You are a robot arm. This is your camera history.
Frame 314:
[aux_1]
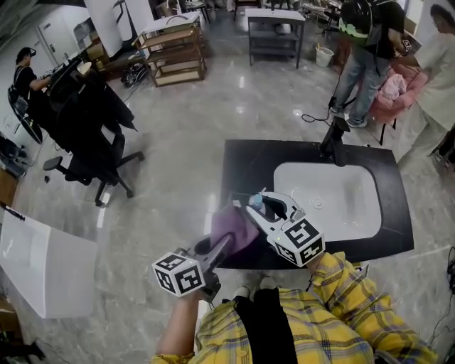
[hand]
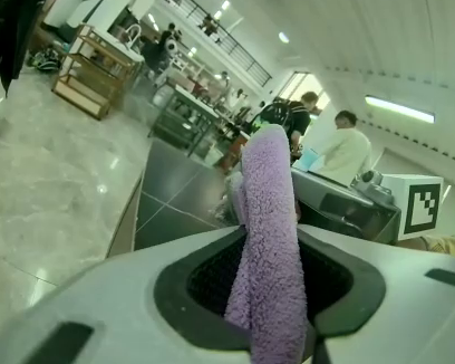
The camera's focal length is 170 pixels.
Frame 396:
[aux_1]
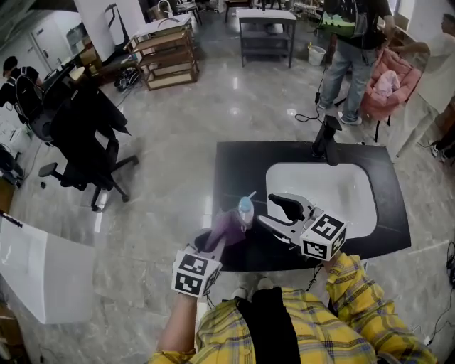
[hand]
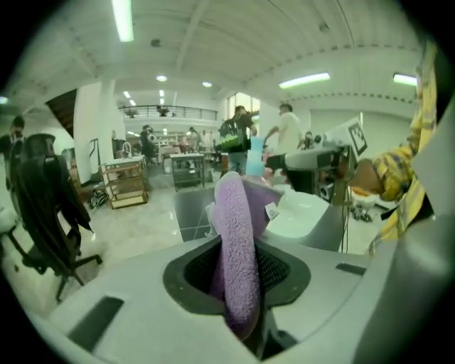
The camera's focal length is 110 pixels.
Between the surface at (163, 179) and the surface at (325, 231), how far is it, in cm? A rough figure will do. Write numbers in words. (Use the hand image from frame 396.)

two hundred eighty-two centimetres

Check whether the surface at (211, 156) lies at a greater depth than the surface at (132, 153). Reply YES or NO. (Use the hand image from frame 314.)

YES

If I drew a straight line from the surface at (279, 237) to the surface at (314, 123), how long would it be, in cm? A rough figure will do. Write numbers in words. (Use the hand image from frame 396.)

four hundred sixty-two centimetres

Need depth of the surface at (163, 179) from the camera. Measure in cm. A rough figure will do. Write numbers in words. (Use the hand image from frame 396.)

two hundred thirty-three centimetres

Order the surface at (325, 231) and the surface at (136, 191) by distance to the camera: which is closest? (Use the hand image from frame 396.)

the surface at (325, 231)

